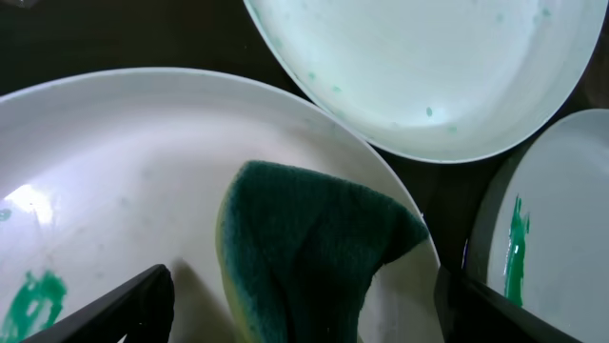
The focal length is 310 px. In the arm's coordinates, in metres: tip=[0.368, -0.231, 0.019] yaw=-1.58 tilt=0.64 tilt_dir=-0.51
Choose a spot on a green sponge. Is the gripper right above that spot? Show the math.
Green sponge: pixel (314, 230)
Where the gripper would land: (301, 281)
Error right in the picture ≈ 0.000 m
Error up in the picture ≈ 0.017 m
Picture right, in the arm's axes = (cos(yaw), sin(yaw)) = (cos(-1.58), sin(-1.58)) = (-0.009, -1.000)
Picture up, in the arm's axes = (-sin(yaw), cos(yaw)) = (1.000, -0.009)
Move = error right × picture right + error up × picture up = 0.000 × (-0.009, -1.000) + 0.017 × (1.000, -0.009) = (0.017, 0.000) m
New position = tip + move = (0.368, -0.231) + (0.017, 0.000) = (0.385, -0.231) m
Length of the move = √(0.017² + 0.000²) = 0.017 m
Lined up (within 0.02 m)? 0.017 < 0.02, so yes
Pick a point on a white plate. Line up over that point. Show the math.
White plate: pixel (127, 142)
Where the gripper would land: (301, 281)
Error right in the picture ≈ -0.053 m
Error up in the picture ≈ 0.044 m
Picture right, in the arm's axes = (cos(yaw), sin(yaw)) = (cos(-1.58), sin(-1.58)) = (-0.009, -1.000)
Picture up, in the arm's axes = (-sin(yaw), cos(yaw)) = (1.000, -0.009)
Move = error right × picture right + error up × picture up = -0.053 × (-0.009, -1.000) + 0.044 × (1.000, -0.009) = (0.044, 0.053) m
New position = tip + move = (0.368, -0.231) + (0.044, 0.053) = (0.412, -0.178) m
Length of the move = √(0.044² + 0.053²) = 0.069 m
Lined up already (within 0.02 m)? 0.069 ≥ 0.02, so no
